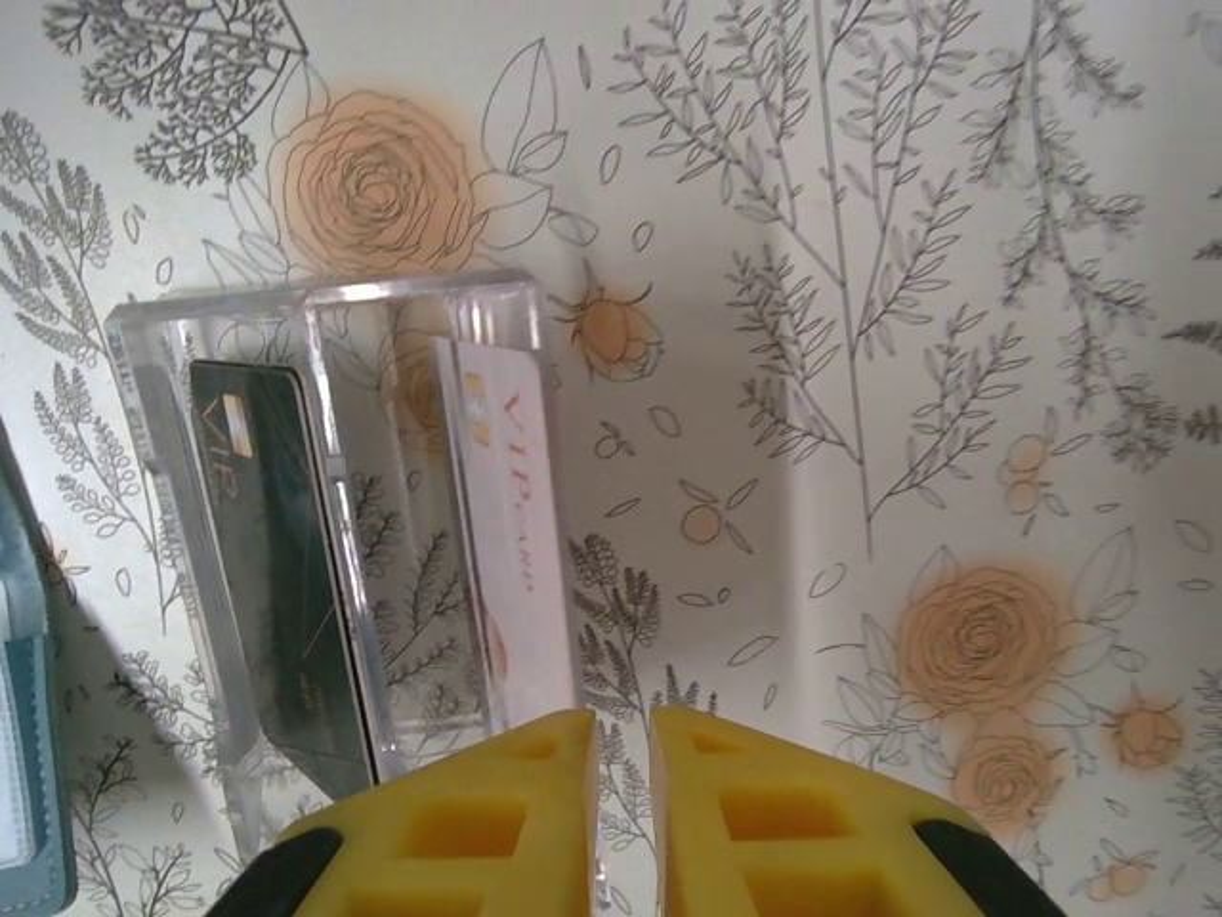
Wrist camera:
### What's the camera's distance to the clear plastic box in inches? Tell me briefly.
Approximately 6.5 in.

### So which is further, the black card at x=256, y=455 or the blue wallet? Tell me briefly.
The blue wallet is deeper.

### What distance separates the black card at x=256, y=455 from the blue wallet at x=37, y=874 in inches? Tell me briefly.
roughly 4.3 in

